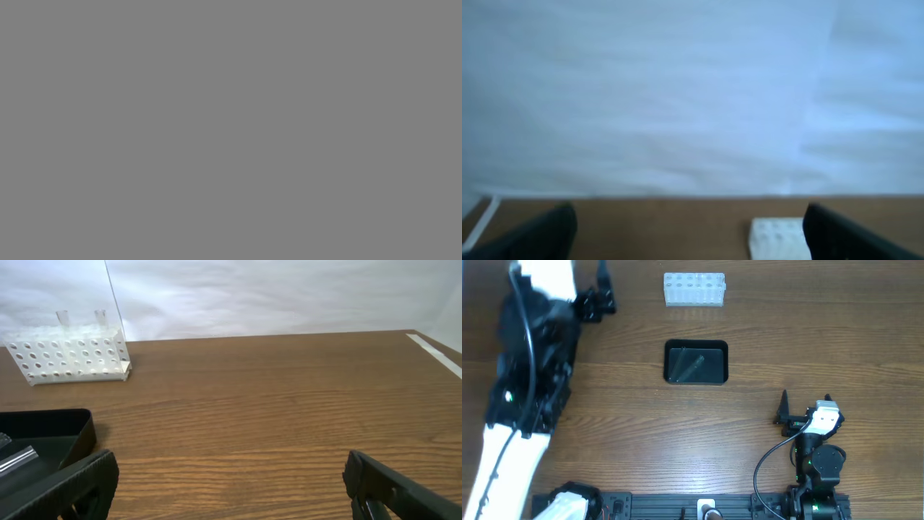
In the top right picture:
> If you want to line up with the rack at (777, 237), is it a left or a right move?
Right.
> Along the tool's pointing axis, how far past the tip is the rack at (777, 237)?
Approximately 250mm.
